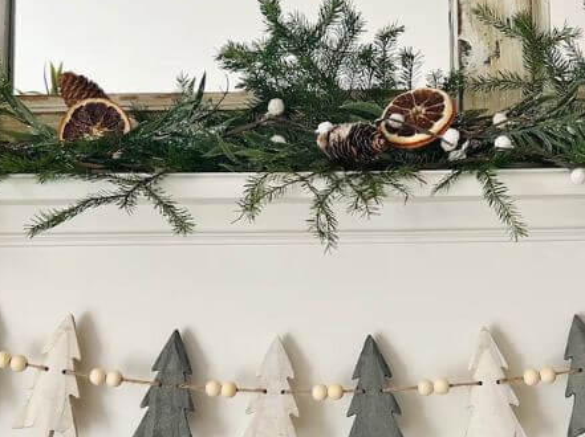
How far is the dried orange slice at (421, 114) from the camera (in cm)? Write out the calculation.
Edge pixels: (379, 118), (454, 118)
Physical size ≈ 7.7 cm
Size in pixels = 454 − 379 = 75 px
Focal length ≈ 730 px
Distance = focal length × physical size / size in pixels = 730 × 7.7 / 75 = 74.9 cm
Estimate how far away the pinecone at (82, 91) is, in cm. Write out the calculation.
Edge pixels: (58, 94), (107, 94)
Physical size ≈ 5.5 cm
Size in pixels = 107 − 58 = 49 px
Distance = focal length × physical size / size in pixels = 730 × 5.5 / 49 = 81.9 cm
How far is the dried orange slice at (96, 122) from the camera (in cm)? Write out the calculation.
Edge pixels: (58, 132), (134, 122)
Physical size ≈ 8.1 cm
Size in pixels = √((134 − 58)² + (132 − 122)²) = 77 px
Distance = focal length × physical size / size in pixels = 730 × 8.1 / 77 = 76.8 cm
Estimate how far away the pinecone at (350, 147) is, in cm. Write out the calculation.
Edge pixels: (316, 145), (386, 144)
Physical size ≈ 7.2 cm
Size in pixels = √((386 − 316)² + (145 − 144)²) = 70 px
Distance = focal length × physical size / size in pixels = 730 × 7.2 / 70 = 75.1 cm
